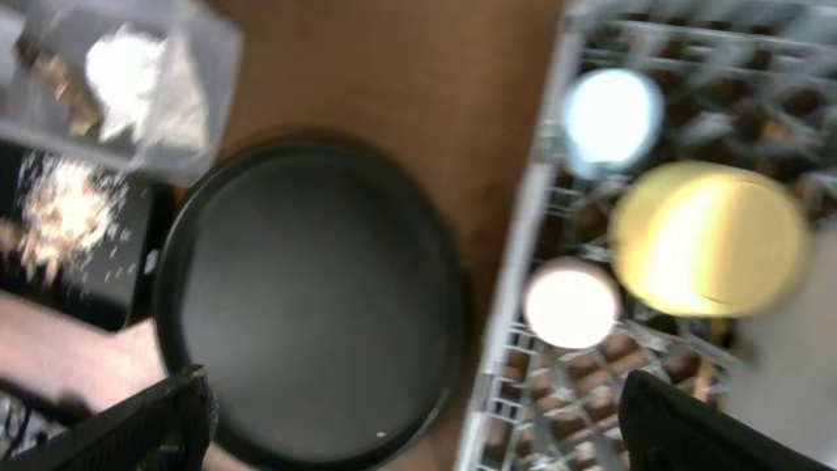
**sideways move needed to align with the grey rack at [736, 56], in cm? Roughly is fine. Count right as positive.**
+27

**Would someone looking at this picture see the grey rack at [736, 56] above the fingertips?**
yes

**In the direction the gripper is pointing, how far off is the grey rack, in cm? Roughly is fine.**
32

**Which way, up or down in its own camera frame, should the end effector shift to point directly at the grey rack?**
up

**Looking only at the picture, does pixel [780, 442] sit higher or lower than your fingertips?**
lower

